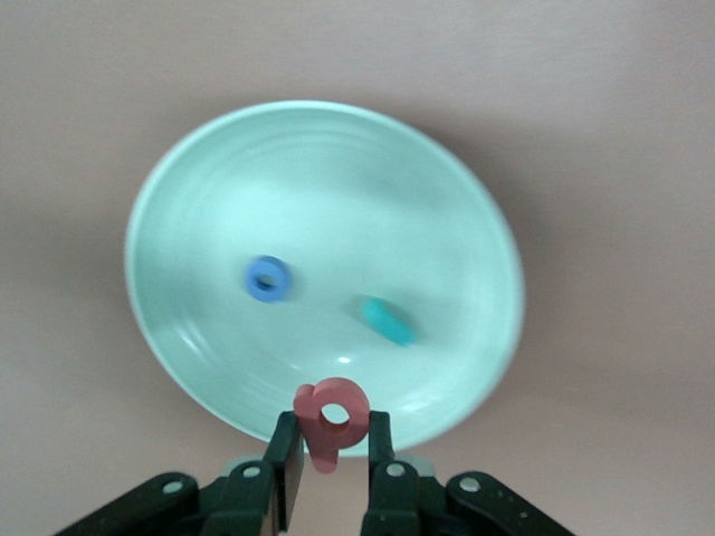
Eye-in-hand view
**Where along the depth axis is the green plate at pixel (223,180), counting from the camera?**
About 8.4 inches

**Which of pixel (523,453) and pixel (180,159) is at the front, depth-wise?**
Pixel (180,159)

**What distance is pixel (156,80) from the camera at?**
About 8.1 inches

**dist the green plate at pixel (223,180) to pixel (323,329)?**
About 3.8 inches

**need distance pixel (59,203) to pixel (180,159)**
About 3.8 inches

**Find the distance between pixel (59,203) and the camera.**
About 9.4 inches

